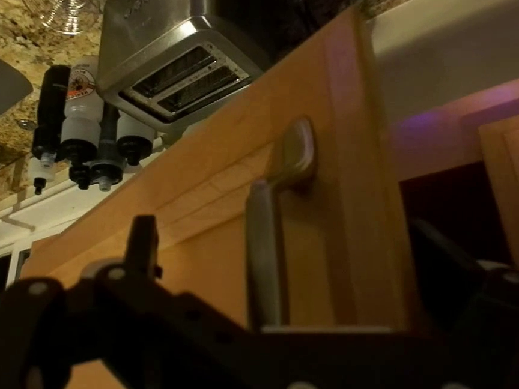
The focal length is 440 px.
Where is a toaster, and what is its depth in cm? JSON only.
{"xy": [185, 44], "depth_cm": 60.8}
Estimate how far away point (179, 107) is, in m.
0.766
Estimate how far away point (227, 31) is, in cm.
59.7
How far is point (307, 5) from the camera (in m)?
0.668
